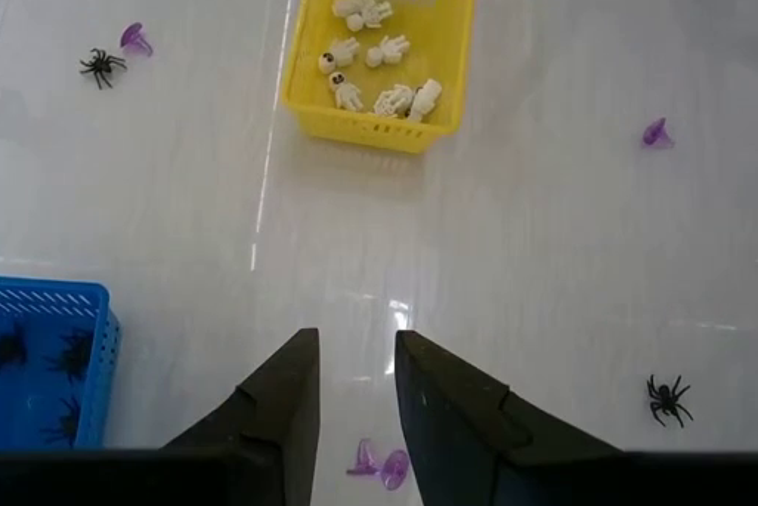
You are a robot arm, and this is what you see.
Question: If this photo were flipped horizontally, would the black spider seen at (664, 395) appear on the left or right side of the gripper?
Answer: left

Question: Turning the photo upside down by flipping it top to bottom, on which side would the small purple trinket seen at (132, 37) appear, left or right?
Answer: left

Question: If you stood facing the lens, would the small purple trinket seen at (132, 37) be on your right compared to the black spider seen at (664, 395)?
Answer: yes

